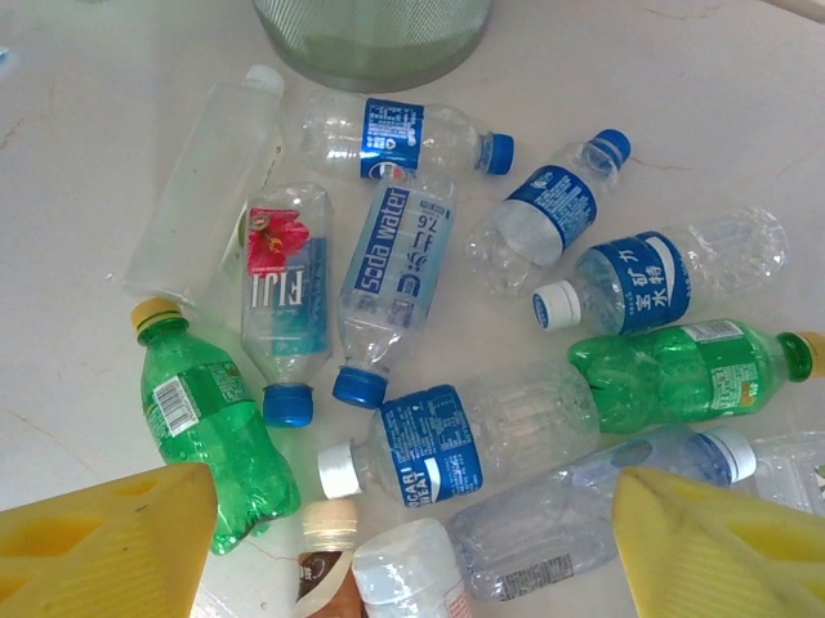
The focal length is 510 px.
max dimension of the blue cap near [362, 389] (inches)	1.2
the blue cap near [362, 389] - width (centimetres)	2.0
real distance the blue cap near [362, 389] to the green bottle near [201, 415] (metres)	0.092
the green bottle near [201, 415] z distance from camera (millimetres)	283
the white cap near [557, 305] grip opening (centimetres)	2.8
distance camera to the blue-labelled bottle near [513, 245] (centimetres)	32.8
